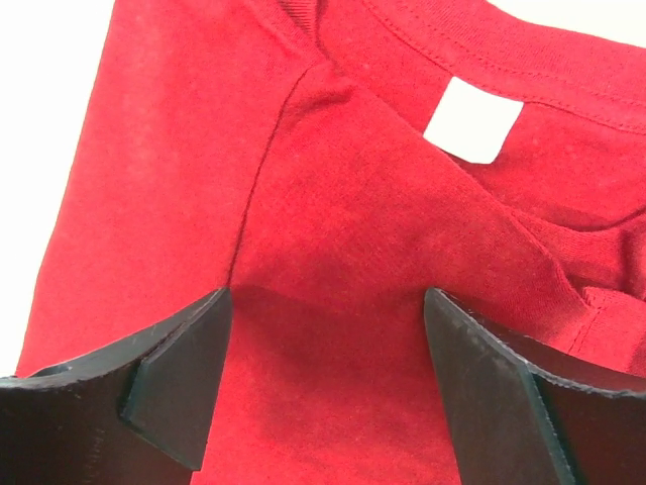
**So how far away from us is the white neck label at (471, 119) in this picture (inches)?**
5.3 in.

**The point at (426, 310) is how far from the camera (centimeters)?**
It's about 14.7 cm away.

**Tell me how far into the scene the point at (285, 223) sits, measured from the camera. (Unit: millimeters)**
The depth is 141 mm.

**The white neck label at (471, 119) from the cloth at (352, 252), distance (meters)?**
My estimate is 0.061 m.

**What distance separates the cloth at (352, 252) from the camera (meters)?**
It's roughly 0.138 m from the lens.

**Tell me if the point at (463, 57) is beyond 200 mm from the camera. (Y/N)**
N

